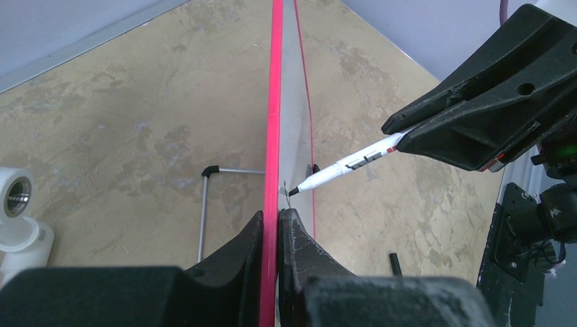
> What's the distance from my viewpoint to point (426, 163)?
Measured from the camera, point (426, 163) is 562 mm away.
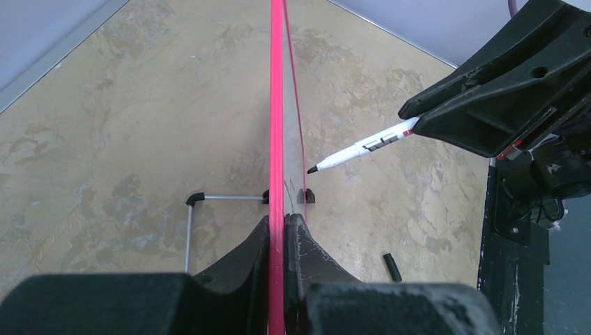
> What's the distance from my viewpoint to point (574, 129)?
Measured from the camera, point (574, 129) is 266 mm away.
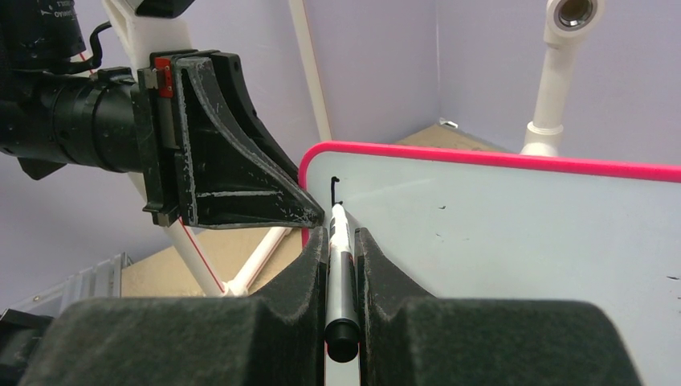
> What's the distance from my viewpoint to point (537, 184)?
Measured from the camera, point (537, 184) is 164 mm away.
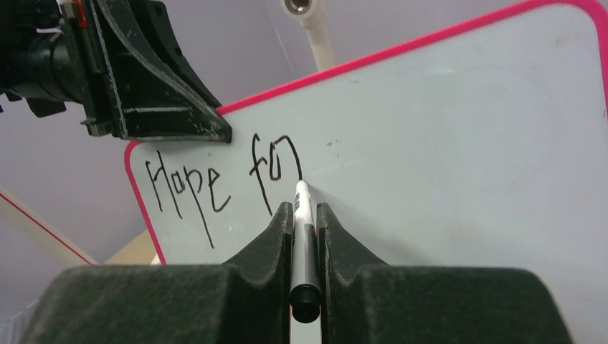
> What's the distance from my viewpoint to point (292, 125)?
Measured from the camera, point (292, 125) is 220 mm away.
